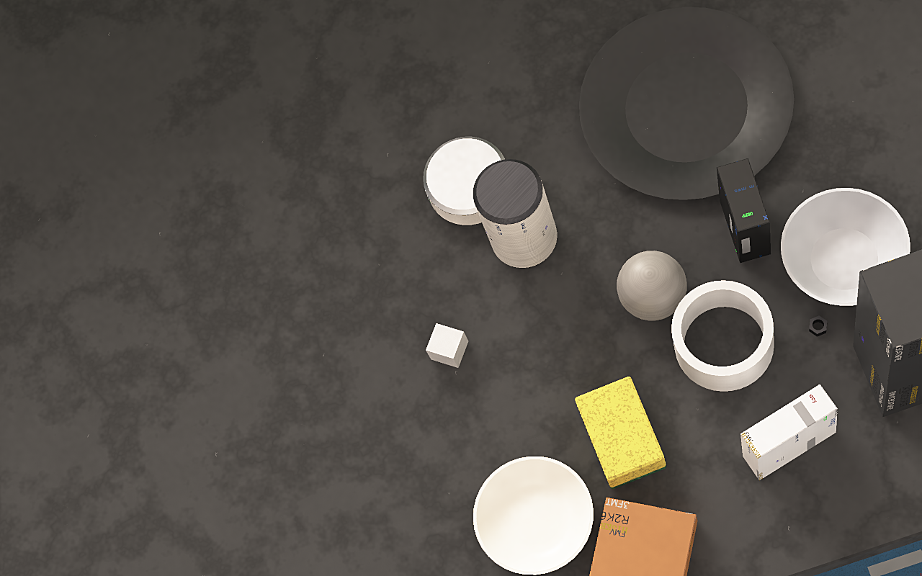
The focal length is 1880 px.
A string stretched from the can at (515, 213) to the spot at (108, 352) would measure 1.5 feet.
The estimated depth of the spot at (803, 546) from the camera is 5.6 feet.
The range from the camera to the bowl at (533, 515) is 5.8 feet.
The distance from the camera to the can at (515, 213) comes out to 5.7 feet.
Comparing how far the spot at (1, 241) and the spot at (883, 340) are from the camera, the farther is the spot at (1, 241).
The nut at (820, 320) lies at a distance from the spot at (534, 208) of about 1.0 feet.
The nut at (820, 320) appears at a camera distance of 5.8 feet.
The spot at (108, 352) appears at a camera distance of 6.2 feet.
